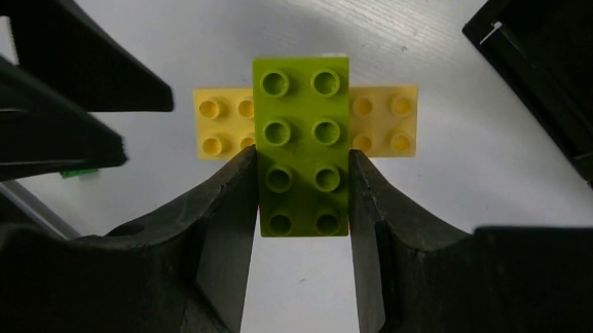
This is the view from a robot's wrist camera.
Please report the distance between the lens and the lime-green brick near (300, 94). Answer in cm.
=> About 13.9 cm.
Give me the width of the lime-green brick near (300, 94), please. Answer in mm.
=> About 32 mm.
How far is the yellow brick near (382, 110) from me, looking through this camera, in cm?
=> About 16.6 cm.
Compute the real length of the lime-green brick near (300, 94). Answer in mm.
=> About 64 mm.
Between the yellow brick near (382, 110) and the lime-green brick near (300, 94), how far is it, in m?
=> About 0.042 m.
